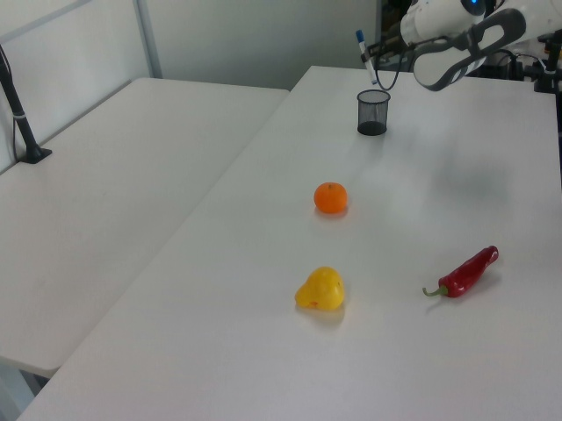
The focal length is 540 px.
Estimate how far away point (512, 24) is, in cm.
97.5
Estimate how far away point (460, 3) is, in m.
1.09
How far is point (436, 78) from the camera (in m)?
1.12
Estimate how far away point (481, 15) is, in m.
1.11
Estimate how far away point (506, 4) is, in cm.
99.0
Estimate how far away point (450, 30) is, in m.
1.15
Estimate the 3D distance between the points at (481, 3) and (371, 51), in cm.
28.1
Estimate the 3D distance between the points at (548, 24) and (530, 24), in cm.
2.9
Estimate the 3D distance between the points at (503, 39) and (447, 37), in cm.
17.0
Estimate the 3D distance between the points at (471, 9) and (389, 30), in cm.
23.0
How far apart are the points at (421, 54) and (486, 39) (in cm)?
14.3
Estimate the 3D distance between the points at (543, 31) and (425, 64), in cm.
22.8
